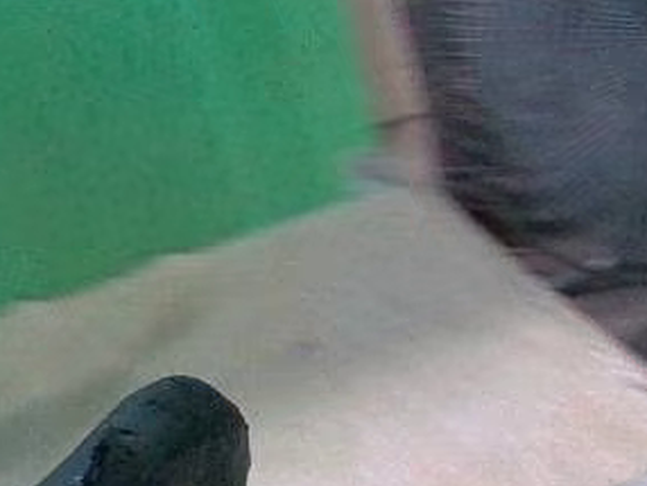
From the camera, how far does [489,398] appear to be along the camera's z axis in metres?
0.380

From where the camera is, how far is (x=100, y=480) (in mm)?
79

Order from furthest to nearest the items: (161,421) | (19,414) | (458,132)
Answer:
(458,132)
(19,414)
(161,421)

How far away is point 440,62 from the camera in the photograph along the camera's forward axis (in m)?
0.758

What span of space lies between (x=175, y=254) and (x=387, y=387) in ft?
0.737

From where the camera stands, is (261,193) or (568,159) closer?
(261,193)

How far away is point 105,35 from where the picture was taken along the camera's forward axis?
53.8cm

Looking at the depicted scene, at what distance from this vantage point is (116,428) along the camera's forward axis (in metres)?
0.087

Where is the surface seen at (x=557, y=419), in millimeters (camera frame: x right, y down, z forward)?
(93, 71, 356)

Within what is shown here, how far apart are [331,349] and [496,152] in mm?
387

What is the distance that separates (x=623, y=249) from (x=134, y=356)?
0.556 meters

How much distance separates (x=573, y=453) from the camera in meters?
0.336

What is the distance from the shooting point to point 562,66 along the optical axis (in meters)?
0.751

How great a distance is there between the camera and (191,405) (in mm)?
95

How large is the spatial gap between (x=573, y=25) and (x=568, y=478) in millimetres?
501

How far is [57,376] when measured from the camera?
497 millimetres

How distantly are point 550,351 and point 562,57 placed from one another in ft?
1.352

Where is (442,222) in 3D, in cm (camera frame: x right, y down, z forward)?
(6.9, -1.1, 53.8)

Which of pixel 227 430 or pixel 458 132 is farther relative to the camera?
pixel 458 132

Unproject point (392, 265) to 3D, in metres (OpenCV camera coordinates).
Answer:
(0.038, 0.013, 0.507)

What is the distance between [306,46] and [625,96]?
12.82 inches

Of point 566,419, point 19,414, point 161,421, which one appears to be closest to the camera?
point 161,421
